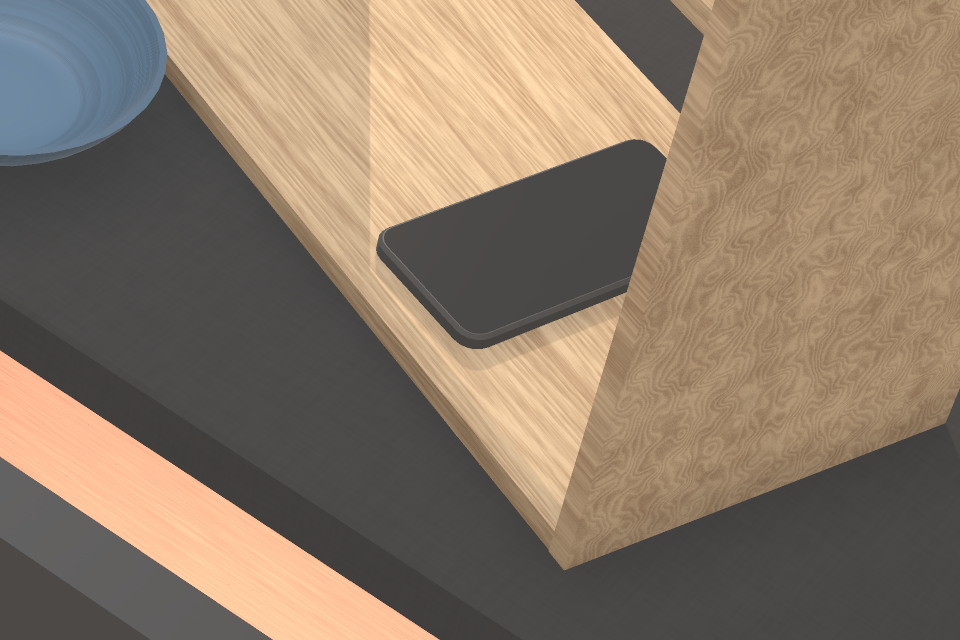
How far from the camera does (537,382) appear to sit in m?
1.277

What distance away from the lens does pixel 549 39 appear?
143.0 centimetres

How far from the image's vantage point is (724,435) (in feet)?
4.014

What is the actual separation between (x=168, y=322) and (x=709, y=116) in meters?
0.290

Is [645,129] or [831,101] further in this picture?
[645,129]

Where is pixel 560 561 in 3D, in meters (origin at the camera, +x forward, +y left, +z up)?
(1.224, -0.030, -0.089)

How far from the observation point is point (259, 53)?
1387 mm

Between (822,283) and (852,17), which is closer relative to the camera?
(852,17)

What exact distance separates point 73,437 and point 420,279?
1218 millimetres

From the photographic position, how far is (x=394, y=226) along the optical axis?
1314 millimetres

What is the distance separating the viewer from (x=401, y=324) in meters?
1.286

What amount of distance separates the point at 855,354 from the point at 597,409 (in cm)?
11.9

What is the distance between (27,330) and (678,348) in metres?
0.267

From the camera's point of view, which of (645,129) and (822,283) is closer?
(822,283)

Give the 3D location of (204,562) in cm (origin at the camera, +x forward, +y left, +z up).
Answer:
(241.1, 20.0, -17.6)

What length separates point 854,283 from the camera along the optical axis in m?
1.201

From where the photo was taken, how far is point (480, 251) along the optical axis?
1.312 meters
